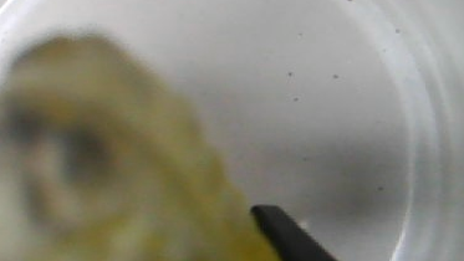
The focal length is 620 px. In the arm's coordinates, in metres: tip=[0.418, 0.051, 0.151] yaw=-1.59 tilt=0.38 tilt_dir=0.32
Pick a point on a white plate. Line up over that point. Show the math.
White plate: pixel (404, 73)
Spot straight below the gripper: (143, 251)
Offset right in the image ~ 0.069 m
Offset up in the image ~ 0.036 m
Image right, in the arm's axes = (cos(yaw), sin(yaw)) = (cos(-1.59), sin(-1.59)) = (-0.019, -1.000)
Image up, in the arm's axes = (-sin(yaw), cos(yaw)) = (1.000, -0.019)
Move = offset right * image right + offset up * image up = 0.069 * (-0.019, -1.000) + 0.036 * (1.000, -0.019) = (0.035, -0.070) m
New position = tip + move = (0.418, 0.051) + (0.035, -0.070) = (0.453, -0.019) m
Length of the move = sqrt(0.035**2 + (-0.070)**2) = 0.078 m
Lined up before the move (within 0.02 m)? 0.078 >= 0.02, so no
